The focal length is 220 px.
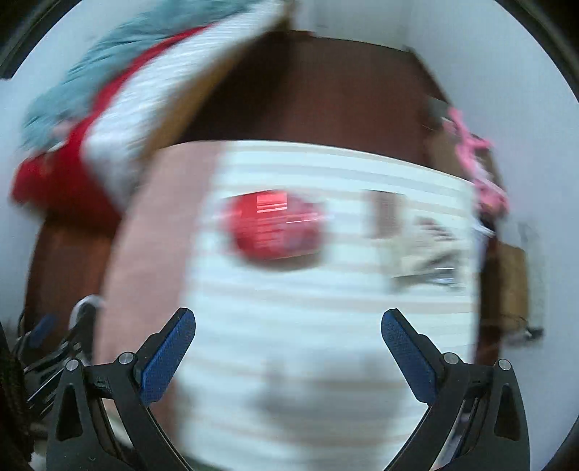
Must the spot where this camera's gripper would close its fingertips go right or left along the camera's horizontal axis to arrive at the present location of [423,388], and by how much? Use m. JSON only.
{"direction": "right", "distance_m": 0.049}

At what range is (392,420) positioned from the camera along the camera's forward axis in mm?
190

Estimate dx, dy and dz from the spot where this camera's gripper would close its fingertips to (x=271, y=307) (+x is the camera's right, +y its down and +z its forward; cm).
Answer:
(-2.0, 3.4, 12.1)

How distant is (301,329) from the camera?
0.240 metres

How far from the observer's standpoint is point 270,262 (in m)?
0.269

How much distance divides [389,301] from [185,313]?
8.99 inches

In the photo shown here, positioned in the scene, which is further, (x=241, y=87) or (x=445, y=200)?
(x=241, y=87)

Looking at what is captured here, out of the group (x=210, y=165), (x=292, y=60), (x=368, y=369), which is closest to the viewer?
(x=368, y=369)

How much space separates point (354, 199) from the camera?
0.292m

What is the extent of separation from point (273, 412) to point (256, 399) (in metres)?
0.026

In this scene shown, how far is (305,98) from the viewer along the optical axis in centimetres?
100.8

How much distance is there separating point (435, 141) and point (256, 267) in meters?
0.943

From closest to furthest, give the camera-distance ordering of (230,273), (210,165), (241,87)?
(230,273)
(210,165)
(241,87)

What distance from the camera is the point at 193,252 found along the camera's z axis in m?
0.279

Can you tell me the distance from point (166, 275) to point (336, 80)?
141.5 centimetres

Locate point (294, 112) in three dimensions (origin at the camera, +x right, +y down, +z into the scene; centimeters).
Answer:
(3.1, -65.8, 96.4)

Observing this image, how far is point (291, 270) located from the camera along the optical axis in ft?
0.866

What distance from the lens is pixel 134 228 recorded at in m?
0.299

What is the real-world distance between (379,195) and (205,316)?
0.924 ft

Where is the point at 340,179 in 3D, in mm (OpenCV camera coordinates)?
(75, -95, 304)

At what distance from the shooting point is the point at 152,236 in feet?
0.956

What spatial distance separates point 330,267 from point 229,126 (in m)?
0.979

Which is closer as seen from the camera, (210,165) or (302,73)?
(210,165)

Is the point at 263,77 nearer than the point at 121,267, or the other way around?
the point at 121,267

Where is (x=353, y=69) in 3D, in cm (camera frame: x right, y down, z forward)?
(45.5, -123.2, 114.7)

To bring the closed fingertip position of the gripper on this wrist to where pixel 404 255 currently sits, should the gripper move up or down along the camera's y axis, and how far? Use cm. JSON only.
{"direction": "up", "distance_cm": 2.5}

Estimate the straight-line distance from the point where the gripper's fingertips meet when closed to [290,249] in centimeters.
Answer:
11.8
